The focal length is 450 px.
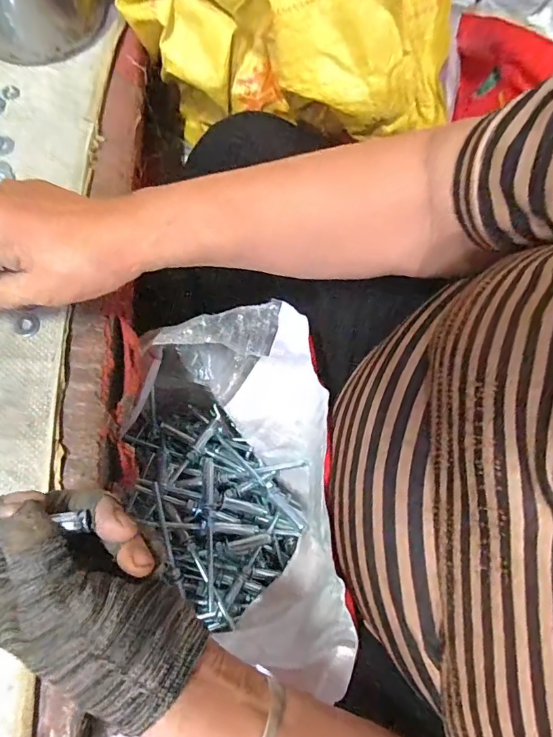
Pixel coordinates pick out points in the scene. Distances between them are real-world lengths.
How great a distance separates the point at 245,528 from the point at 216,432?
109 millimetres

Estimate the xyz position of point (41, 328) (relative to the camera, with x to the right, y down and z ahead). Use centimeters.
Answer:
(-17.5, -2.7, 31.2)

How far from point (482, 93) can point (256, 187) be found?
16.37 inches

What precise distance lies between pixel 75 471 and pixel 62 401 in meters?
0.051

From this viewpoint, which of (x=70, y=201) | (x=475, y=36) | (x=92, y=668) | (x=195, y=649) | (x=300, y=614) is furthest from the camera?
(x=475, y=36)

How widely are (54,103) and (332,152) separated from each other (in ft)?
0.822

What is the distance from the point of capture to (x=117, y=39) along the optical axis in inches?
16.47

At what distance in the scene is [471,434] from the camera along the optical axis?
226 millimetres

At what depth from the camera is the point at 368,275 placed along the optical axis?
1.181ft

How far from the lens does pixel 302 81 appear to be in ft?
1.286

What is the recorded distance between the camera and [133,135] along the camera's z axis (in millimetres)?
401

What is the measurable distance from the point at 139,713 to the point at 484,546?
17.1 cm

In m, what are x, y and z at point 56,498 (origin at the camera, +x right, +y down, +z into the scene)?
(-0.116, 0.069, 0.211)

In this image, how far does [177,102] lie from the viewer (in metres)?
0.533

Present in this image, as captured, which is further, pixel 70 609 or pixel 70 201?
pixel 70 201

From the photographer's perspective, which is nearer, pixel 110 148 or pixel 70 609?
pixel 70 609

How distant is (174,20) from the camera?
0.415 metres

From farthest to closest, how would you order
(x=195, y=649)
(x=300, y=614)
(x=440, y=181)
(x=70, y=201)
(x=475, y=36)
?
(x=475, y=36) → (x=300, y=614) → (x=440, y=181) → (x=70, y=201) → (x=195, y=649)

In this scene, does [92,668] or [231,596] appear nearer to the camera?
[92,668]

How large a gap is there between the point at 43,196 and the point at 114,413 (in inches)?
5.76

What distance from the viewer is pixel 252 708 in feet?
0.669

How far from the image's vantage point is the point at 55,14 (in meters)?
0.384

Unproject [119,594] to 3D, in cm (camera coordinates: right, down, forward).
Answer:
(-7.4, 10.7, 18.7)
